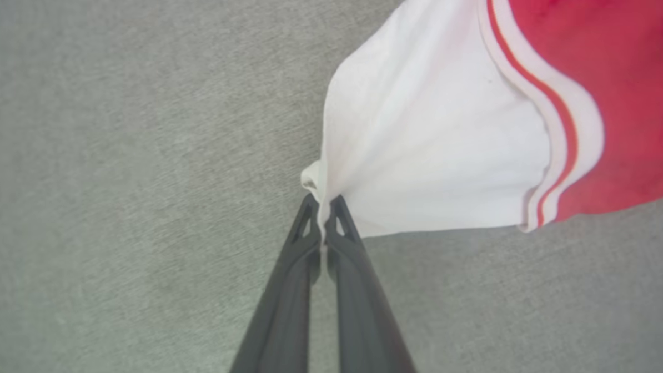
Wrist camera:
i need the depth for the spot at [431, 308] ~13.4 cm.
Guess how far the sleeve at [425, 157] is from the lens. ~12.7 cm.
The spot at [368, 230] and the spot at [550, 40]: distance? ~13.6 cm.
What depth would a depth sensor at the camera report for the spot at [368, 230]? ~13.2 cm.
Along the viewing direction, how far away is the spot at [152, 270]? ~14.3 cm.
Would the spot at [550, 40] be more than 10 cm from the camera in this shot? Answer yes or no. Yes.
